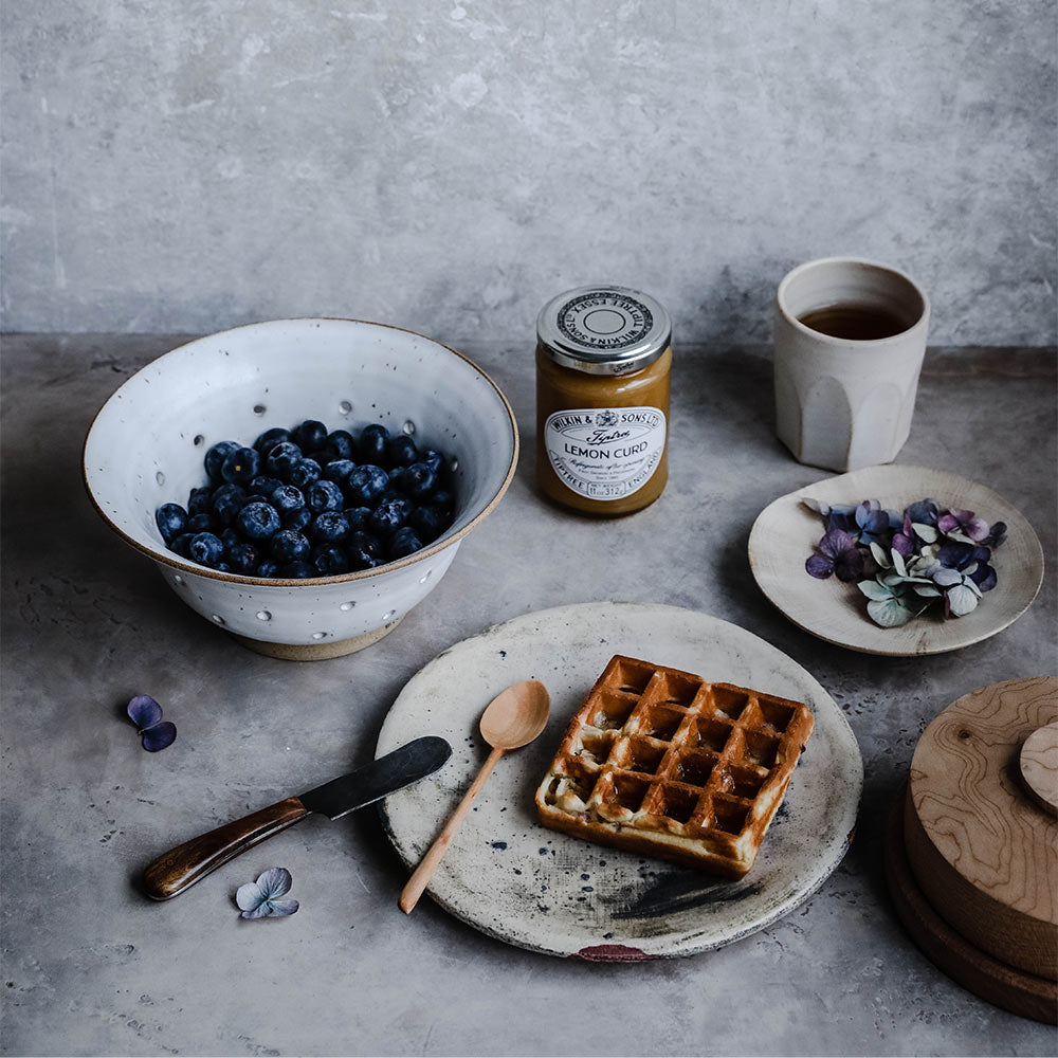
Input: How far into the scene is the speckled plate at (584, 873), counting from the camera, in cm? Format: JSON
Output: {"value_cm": 77.7}
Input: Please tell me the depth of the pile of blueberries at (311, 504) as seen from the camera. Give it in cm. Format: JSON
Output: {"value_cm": 88.4}
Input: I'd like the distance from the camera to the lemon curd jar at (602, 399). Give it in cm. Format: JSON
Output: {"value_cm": 90.9}
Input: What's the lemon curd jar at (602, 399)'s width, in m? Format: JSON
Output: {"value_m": 0.070}
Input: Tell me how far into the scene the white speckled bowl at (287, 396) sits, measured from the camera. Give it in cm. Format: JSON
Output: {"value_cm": 93.7}
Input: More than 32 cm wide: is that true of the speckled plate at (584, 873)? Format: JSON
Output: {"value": false}
